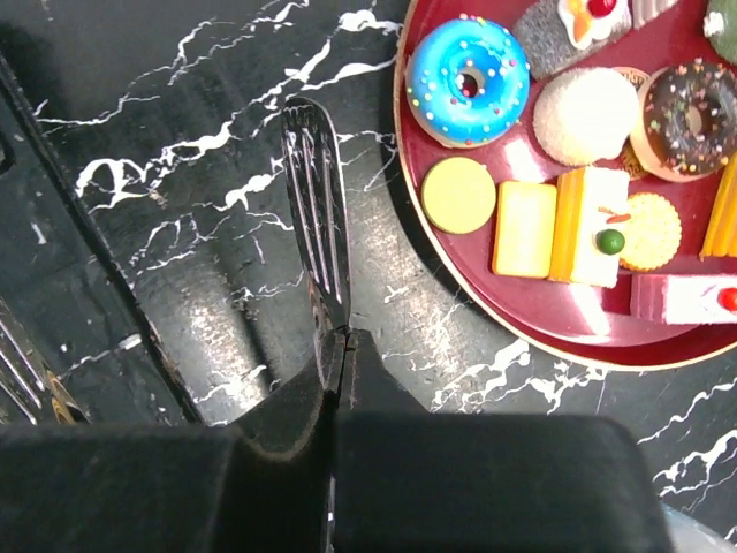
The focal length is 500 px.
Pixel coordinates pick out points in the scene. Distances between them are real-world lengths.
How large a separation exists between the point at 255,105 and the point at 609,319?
252 millimetres

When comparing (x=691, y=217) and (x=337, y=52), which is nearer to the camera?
(x=337, y=52)

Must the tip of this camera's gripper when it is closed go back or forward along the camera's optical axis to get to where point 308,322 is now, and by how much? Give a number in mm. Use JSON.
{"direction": "forward", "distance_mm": 143}

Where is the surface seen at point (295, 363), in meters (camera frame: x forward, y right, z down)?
(0.293, -0.043, 0.051)

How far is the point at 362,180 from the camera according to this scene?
0.965 ft

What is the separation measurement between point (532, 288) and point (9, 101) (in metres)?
0.31

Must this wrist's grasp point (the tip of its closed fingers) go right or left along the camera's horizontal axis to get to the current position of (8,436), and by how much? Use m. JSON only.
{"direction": "left", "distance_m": 0.018}

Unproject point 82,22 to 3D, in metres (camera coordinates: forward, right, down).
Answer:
(0.272, -0.156, -0.138)

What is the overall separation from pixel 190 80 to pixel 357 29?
0.328 ft

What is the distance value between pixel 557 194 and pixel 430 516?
29.5 cm

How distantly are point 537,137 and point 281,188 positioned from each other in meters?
0.16

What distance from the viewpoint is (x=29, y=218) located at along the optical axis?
274mm

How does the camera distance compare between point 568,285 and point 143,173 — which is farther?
point 568,285

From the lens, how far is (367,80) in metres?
0.29

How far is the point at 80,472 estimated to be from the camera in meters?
0.03

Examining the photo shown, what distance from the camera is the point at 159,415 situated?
0.28 m

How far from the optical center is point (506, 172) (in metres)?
0.30

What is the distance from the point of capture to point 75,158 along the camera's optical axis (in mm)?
274

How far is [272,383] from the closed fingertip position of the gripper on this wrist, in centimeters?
15.6

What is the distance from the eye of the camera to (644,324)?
0.32 m

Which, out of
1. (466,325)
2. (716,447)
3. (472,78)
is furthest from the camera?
(716,447)

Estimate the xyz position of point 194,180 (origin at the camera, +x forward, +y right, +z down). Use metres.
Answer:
(0.282, -0.098, -0.054)

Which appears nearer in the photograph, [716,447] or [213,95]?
[213,95]

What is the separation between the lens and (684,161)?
28.5cm

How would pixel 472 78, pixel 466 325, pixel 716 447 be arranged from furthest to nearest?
pixel 716 447
pixel 466 325
pixel 472 78

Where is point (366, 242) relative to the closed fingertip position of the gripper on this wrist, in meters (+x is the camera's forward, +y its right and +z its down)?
(0.146, 0.006, -0.039)

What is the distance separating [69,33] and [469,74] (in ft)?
0.72
